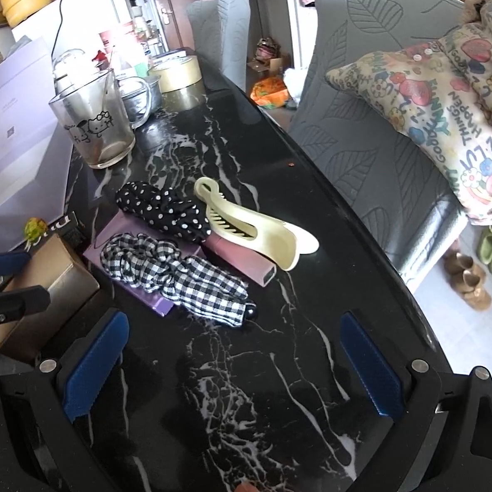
In a left-to-right mirrored copy of this picture, which half holds the checkered scrunchie seen at [148, 263]: right or left? right
If the image were mirrored left to right before planning, on which side, right or left, would the pink box seen at [122, 223] appear? right
Compared with panning left, does panning the camera right carry less or more chance of the pink box seen at [122, 223] blocking the middle of the view? less
